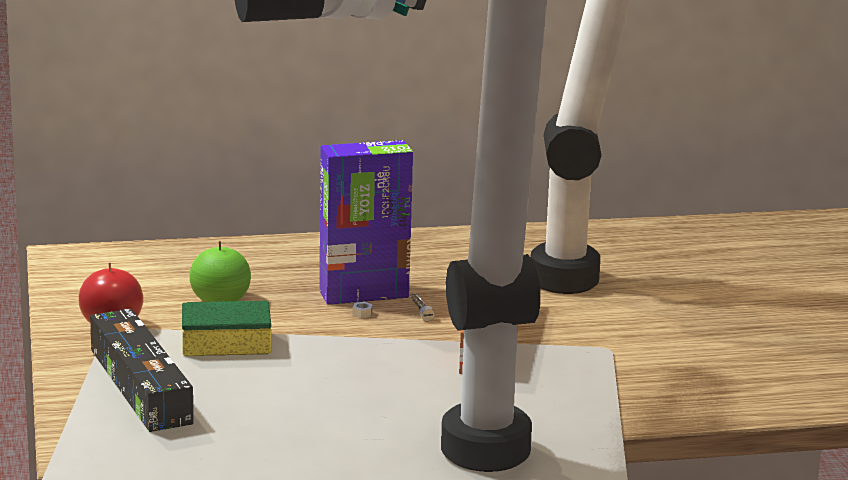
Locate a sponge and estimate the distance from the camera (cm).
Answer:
(226, 328), 204.8 cm

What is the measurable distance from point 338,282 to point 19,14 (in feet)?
1.712

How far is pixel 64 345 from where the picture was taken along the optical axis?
207.7 centimetres

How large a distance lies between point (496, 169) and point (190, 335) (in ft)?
1.468

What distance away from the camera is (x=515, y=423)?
1864 mm

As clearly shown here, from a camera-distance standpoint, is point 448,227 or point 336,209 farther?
point 448,227

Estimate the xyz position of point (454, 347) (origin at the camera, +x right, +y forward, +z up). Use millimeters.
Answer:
(31, 2093, -109)

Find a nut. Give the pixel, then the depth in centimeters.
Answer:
[362,310], 215.5 centimeters

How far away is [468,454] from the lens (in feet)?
6.052

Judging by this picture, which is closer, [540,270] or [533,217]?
[540,270]

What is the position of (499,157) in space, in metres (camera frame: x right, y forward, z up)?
(0.063, 1.738, 0.069)

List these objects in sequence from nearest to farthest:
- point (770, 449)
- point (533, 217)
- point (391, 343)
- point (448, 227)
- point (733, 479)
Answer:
point (770, 449) → point (391, 343) → point (448, 227) → point (533, 217) → point (733, 479)

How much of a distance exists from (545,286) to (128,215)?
56.0 centimetres

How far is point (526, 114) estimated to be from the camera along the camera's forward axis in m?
1.724

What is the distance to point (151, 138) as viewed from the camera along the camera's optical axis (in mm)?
2466

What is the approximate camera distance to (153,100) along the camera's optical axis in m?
2.449

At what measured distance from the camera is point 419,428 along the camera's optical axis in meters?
1.926

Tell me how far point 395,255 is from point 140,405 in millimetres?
382

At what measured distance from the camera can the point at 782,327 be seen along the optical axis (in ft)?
7.112
